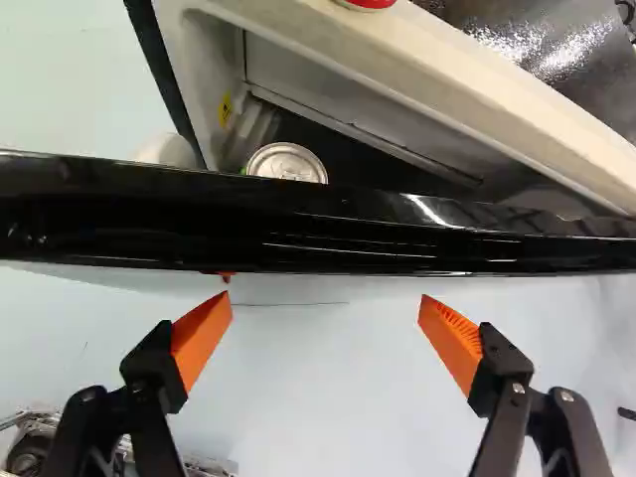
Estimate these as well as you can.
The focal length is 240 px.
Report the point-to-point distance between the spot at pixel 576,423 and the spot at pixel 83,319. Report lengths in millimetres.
980mm.
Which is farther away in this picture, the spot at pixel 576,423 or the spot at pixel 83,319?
The spot at pixel 83,319.
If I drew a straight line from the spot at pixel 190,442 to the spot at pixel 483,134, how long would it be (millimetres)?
945mm.
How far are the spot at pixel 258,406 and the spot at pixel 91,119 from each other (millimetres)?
1118mm.
